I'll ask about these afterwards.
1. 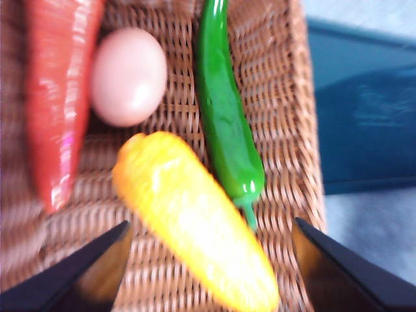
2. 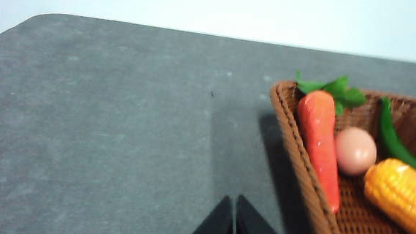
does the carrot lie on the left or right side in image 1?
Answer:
Left.
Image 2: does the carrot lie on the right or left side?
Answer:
Right.
